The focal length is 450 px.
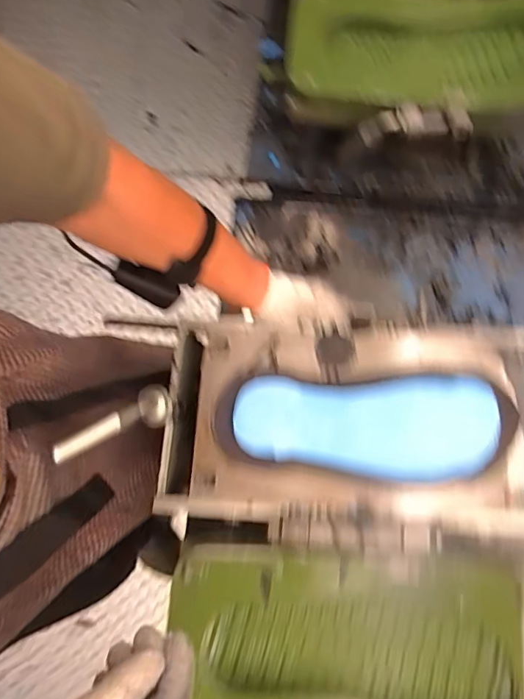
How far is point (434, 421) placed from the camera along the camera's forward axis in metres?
0.41

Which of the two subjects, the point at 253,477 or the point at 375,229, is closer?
the point at 253,477

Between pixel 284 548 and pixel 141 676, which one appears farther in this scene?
pixel 284 548

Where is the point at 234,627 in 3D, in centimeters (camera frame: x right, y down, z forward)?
(-2.3, 26.5, 45.7)

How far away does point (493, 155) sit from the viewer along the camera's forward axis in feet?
2.09

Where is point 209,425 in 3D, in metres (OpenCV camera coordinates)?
(-0.049, 0.073, 0.460)

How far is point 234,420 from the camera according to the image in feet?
1.45

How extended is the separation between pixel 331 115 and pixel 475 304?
1.062 ft

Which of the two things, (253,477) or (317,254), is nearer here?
(253,477)

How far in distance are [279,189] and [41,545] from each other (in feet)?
1.71

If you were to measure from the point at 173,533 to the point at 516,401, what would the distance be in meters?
1.13

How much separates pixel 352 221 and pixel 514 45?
0.30 m

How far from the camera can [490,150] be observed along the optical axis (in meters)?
0.63

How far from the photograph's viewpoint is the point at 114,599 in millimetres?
1318

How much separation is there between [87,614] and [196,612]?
1071 mm

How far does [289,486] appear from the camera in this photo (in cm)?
44.4

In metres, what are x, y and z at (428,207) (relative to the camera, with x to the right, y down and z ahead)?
(0.249, -0.212, 0.641)

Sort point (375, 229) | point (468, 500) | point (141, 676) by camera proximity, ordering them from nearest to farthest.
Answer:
1. point (141, 676)
2. point (468, 500)
3. point (375, 229)

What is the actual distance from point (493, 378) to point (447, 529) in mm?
153

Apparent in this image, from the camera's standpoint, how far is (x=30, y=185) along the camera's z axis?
0.30 meters

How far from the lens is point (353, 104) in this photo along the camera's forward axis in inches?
19.84

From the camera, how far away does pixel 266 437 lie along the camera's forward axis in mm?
434

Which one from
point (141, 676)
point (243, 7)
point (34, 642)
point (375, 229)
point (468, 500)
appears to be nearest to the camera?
point (141, 676)
